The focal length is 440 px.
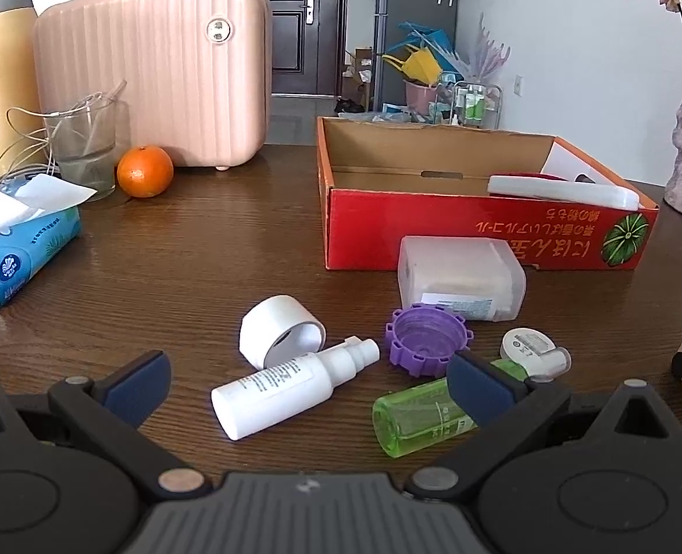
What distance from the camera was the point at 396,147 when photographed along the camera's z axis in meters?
0.514

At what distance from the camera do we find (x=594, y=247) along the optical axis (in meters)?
0.352

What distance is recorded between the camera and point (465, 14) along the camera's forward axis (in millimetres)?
2331

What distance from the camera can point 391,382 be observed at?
0.828 ft

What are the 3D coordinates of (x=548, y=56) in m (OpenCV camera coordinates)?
(0.819, -0.827, 1.384)

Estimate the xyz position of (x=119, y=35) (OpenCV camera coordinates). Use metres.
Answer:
(-0.248, -0.271, 0.389)

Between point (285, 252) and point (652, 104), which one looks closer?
point (285, 252)

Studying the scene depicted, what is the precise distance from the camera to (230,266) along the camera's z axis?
1.125 feet

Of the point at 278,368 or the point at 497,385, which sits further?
the point at 278,368

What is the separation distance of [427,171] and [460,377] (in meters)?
0.441

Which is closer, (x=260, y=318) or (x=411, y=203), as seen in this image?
(x=260, y=318)

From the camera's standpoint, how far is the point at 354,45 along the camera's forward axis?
4.110m

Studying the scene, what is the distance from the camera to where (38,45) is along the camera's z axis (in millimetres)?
379

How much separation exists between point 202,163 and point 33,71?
28.7cm

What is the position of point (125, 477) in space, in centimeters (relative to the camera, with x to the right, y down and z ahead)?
(-3.2, 3.2, 5.6)

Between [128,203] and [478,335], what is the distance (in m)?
0.371

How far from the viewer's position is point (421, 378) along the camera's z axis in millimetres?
256

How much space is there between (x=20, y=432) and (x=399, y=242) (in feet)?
0.969

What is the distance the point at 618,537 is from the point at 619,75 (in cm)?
134.3

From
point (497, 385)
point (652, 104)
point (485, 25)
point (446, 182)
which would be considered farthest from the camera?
point (485, 25)

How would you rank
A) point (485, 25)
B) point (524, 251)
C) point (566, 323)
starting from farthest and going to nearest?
point (485, 25) > point (524, 251) > point (566, 323)

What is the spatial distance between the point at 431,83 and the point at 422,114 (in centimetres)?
20.0

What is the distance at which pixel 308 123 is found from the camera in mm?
3538
